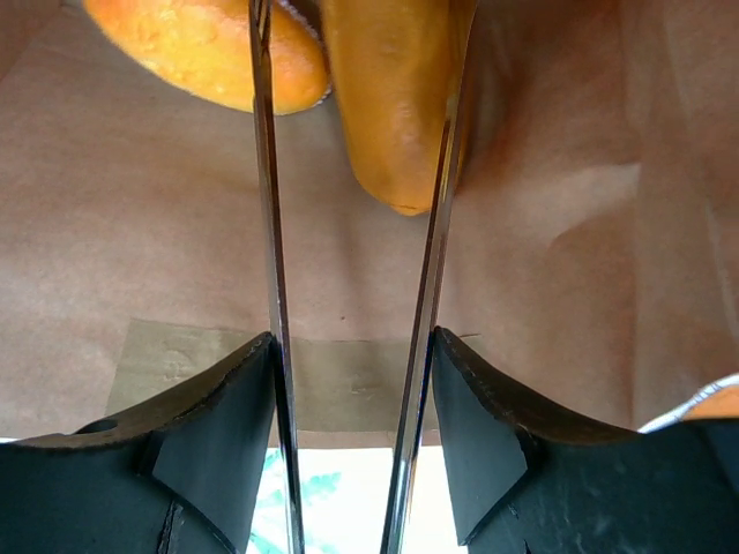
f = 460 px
depth reading for the oblong golden loaf at (393, 104) (inches):
7.4
farther from viewpoint the surface at (241, 357) vs the surface at (238, 223):
surface at (238, 223)
greater camera distance (the surface at (209, 409), the surface at (152, 498)):
surface at (209, 409)
